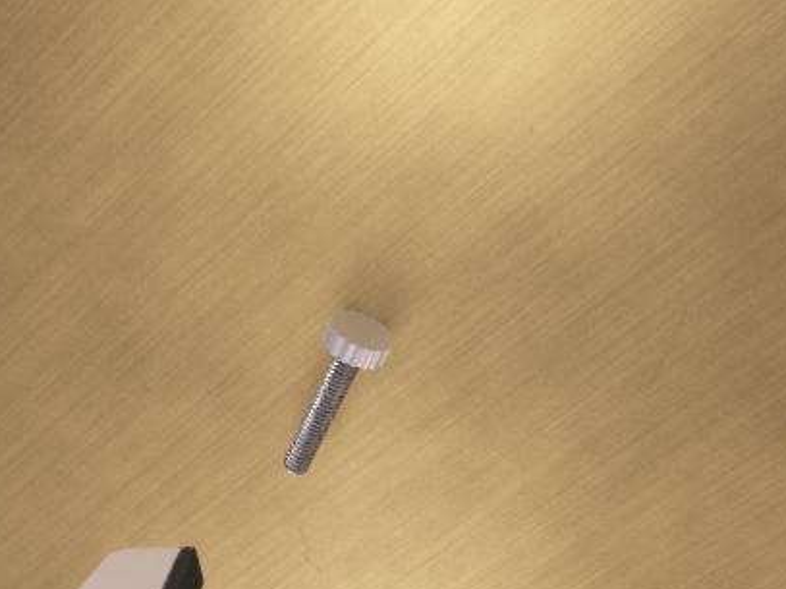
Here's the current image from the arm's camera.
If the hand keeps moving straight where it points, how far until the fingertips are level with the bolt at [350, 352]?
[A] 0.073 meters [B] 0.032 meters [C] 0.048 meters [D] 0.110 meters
C
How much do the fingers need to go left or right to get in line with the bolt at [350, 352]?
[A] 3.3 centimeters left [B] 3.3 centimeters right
A
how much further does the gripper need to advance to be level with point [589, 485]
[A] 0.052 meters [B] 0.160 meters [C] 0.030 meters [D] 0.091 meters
A
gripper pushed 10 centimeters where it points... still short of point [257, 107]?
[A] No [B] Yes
A
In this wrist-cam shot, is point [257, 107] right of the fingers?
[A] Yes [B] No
B
